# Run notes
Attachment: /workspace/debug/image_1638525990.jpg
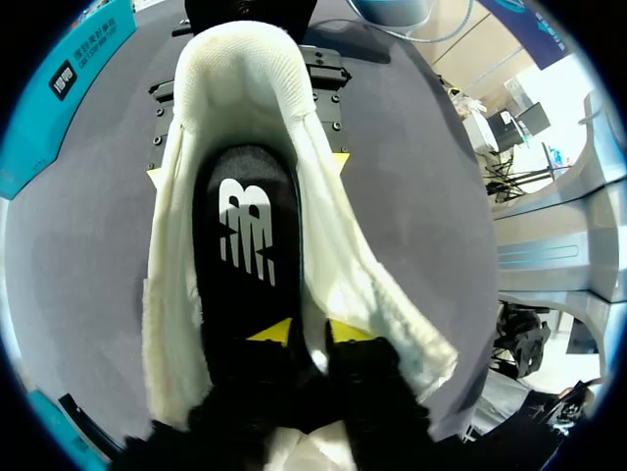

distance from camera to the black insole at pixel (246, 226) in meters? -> 0.107
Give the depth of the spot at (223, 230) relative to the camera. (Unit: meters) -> 0.103
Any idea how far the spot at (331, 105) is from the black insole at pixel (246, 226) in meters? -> 0.088
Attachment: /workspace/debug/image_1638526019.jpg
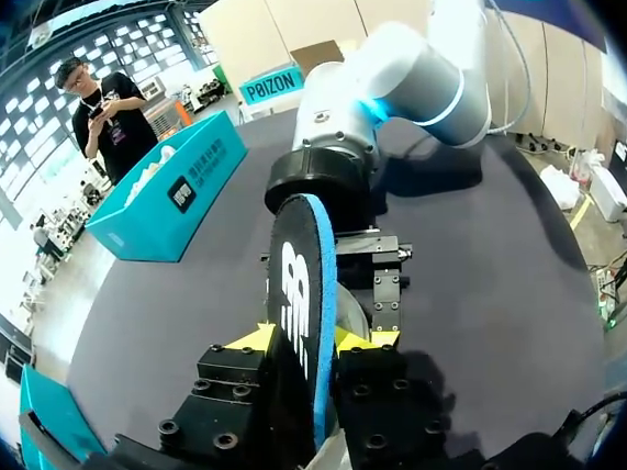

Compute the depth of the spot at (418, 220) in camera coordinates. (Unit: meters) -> 0.275
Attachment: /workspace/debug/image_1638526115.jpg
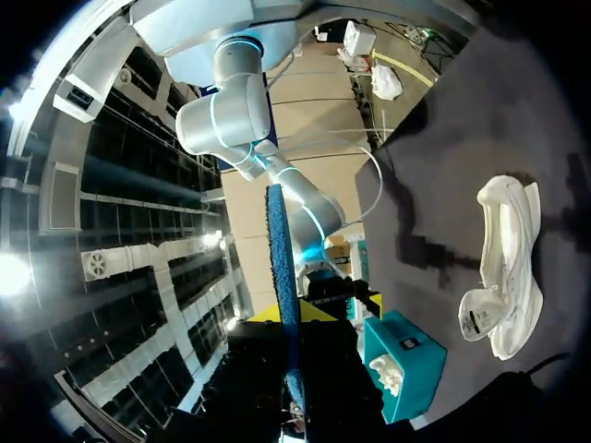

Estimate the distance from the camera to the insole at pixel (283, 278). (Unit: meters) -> 0.083
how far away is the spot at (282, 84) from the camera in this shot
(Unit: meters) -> 2.062
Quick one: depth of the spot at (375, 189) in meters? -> 0.770
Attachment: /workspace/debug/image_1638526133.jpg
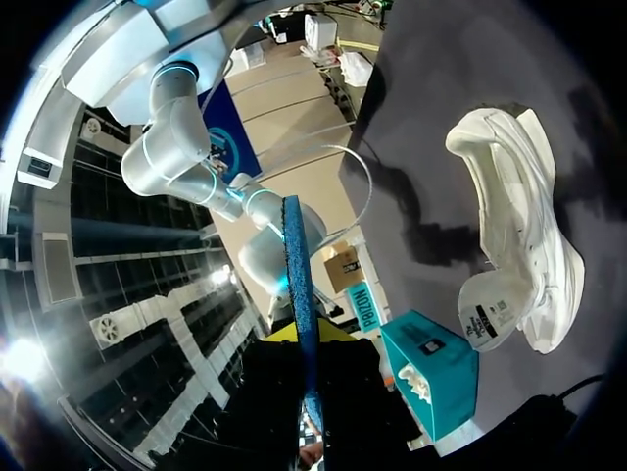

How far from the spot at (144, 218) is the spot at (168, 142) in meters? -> 5.498
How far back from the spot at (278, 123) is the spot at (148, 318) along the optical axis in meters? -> 1.246
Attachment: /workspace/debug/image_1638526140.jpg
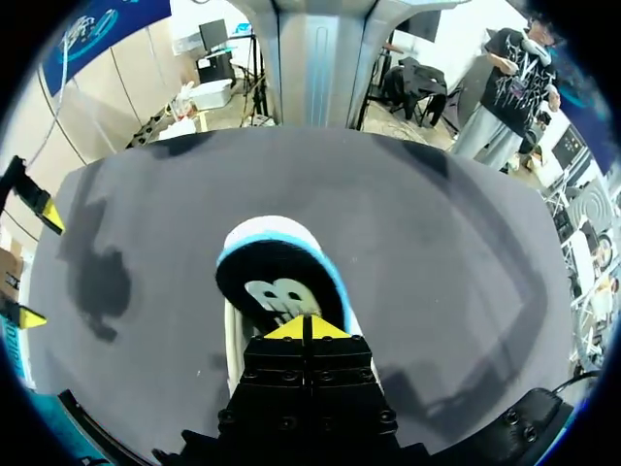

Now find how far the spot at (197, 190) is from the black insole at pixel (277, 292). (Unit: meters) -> 0.213
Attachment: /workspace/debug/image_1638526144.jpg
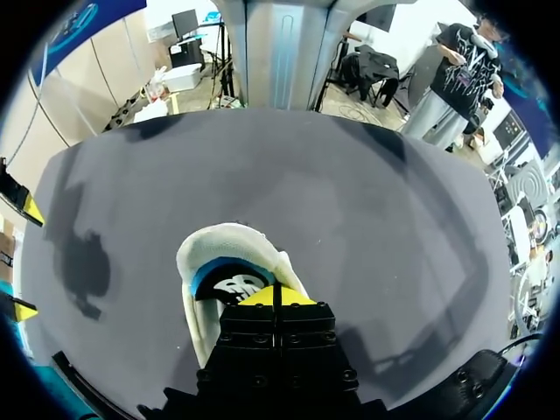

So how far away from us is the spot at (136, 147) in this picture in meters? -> 0.240
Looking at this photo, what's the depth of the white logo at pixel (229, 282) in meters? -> 0.113
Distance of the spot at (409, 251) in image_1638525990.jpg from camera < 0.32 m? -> Yes
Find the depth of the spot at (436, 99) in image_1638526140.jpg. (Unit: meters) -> 1.424
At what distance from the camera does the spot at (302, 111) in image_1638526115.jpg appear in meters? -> 2.123
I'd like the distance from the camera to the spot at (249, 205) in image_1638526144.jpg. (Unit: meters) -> 0.212
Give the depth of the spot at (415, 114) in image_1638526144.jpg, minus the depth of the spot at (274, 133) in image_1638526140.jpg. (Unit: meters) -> 0.575
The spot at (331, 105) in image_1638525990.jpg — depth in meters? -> 0.106
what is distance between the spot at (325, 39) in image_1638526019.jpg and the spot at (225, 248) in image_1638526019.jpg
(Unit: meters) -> 1.996
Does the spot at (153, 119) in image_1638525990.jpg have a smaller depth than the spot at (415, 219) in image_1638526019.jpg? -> Yes
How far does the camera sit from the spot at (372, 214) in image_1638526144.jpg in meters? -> 0.220
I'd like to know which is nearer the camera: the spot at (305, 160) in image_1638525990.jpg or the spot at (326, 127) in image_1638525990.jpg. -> spot at (305, 160) in image_1638525990.jpg
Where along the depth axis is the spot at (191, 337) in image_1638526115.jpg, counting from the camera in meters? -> 4.862
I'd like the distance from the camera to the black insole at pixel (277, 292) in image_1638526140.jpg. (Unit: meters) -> 0.108
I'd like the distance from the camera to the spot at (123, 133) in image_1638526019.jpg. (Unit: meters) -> 0.871
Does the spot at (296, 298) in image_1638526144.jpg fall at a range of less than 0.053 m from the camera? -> No
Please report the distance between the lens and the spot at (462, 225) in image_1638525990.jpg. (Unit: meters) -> 0.208
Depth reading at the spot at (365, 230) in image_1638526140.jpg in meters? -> 0.227
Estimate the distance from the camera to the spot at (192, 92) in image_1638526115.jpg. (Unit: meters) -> 6.182
